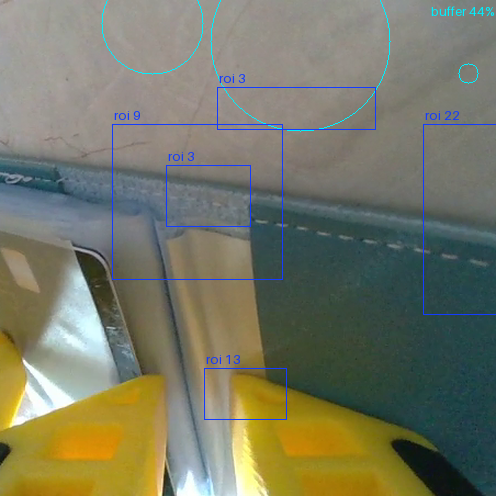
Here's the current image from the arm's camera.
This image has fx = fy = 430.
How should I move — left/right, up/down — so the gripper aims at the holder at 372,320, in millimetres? 25 millimetres to the right, then 33 millimetres up.
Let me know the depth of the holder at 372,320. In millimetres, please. 63 millimetres.
